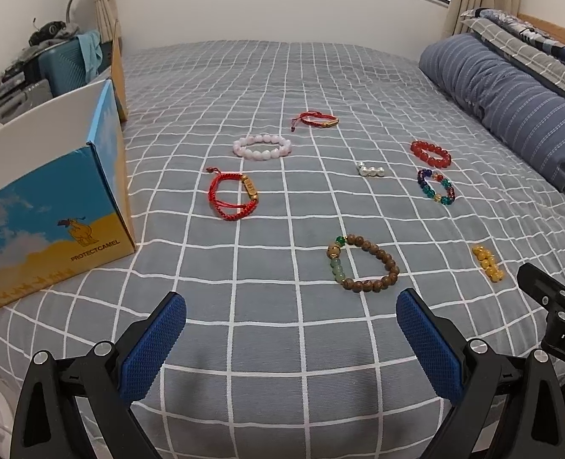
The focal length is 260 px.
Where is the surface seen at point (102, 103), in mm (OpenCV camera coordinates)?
(-178, -122, 188)

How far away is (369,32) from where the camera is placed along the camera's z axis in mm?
907

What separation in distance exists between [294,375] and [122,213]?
187 mm

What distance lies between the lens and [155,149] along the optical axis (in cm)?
33.6

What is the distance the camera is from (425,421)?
120mm

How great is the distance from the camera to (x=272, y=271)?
8.17 inches

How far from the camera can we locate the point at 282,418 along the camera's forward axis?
13.1cm

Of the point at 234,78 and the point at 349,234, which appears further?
the point at 234,78

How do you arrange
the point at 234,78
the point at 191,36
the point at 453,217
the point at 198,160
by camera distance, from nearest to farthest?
the point at 453,217
the point at 198,160
the point at 234,78
the point at 191,36

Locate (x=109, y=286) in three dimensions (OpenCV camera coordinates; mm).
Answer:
(-149, 50, 184)

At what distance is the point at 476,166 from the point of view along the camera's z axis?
0.363m

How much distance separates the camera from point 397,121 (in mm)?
481

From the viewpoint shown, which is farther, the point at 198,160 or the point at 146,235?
the point at 198,160

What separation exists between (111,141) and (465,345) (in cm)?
30.9

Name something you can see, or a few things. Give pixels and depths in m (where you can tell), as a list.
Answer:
- pink bracelet (262, 146)
- bed (293, 73): 0.719 m
- open box (39, 208)
- thin red cord (316, 119)
- red cord bracelet (231, 193)
- wooden bracelet (363, 263)

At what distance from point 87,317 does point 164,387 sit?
9.0 centimetres

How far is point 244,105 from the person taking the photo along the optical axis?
488mm

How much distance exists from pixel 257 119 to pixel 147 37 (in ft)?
3.639
